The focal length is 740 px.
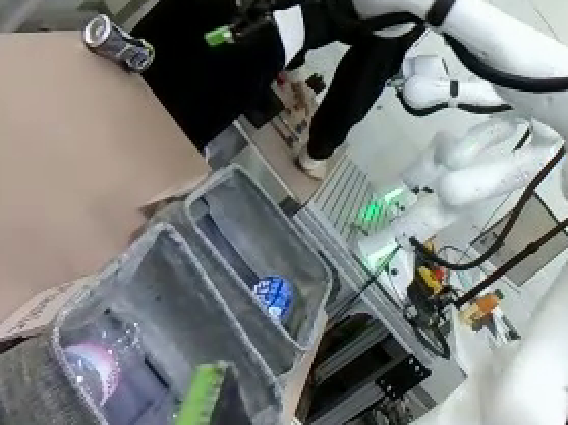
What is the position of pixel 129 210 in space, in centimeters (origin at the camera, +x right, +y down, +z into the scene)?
(-18.8, -0.1, 88.0)

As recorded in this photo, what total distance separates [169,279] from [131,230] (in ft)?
0.563

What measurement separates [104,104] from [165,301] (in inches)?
15.44

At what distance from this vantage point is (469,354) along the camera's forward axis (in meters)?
2.107

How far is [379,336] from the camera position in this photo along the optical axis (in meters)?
2.493

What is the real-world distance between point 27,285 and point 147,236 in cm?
12.1

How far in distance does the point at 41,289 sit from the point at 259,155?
4.612 feet

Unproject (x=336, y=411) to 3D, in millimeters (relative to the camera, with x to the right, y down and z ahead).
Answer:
(154, 627, 2259)

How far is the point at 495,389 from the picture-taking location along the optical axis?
3.098 feet

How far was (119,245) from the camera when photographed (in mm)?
817

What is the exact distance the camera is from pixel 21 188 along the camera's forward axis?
0.723 m

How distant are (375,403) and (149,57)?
150.7 cm

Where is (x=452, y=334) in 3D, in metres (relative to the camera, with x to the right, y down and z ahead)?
(0.498, 0.370, 2.151)

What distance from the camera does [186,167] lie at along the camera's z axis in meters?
1.112

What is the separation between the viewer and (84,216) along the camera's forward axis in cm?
79.0

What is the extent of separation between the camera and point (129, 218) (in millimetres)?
872

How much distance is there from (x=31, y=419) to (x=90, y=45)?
737mm

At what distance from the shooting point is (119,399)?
0.636 meters
